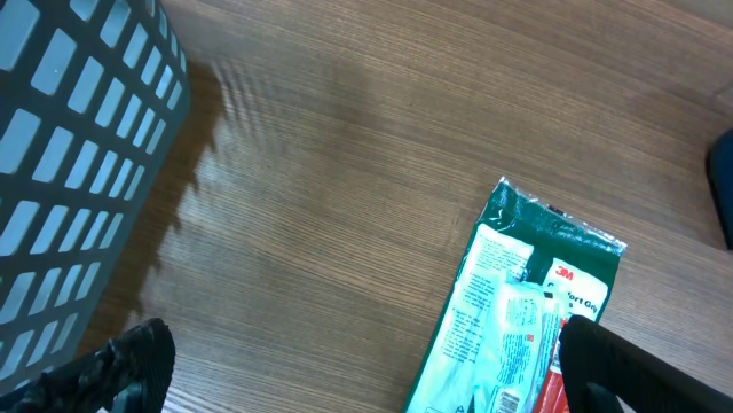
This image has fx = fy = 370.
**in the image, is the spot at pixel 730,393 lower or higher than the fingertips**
Lower

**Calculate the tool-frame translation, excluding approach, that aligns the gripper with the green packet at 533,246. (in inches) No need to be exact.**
Right by 6 in; down by 4 in

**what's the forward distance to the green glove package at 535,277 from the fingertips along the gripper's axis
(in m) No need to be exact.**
~0.19 m

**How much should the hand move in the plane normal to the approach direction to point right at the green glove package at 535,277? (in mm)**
Right by 144 mm; down by 121 mm

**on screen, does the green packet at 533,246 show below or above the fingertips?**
Above

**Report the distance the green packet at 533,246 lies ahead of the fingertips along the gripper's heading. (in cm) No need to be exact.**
~20 cm

